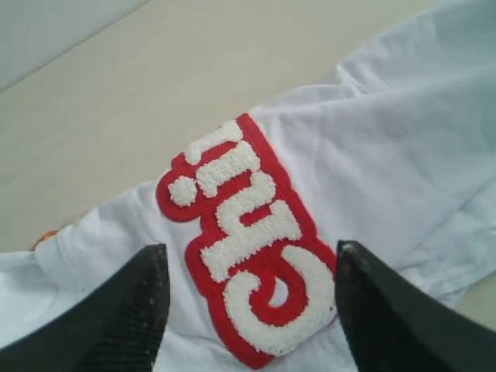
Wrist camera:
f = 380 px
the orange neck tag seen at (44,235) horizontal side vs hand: left
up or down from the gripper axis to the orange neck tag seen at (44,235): down
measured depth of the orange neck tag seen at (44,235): 32 centimetres
